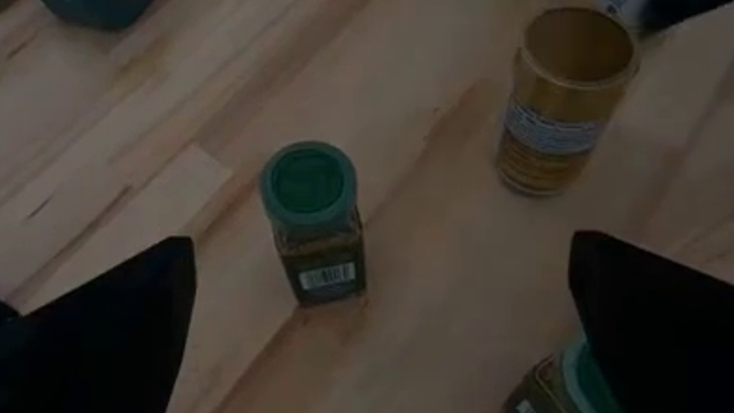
[request] Measuring sideways from the tan-lidded jar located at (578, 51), which edge of the frame, left or right, could a ruler reach in the shortest distance?
[reply] Right
[request] Suppose the picture is drawn on a screen starting at its top row. Which shows up first, the tan-lidded jar or the lid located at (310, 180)?
[reply] The tan-lidded jar
[request] Asked to hand over the left-hand one of the two as seen in the picture, which would you give, the tan-lidded jar or the lid?
[reply] The lid
[request] If the photo is revealed on screen with a downward wipe, which of the lid or the tan-lidded jar shows up first?
[reply] The tan-lidded jar
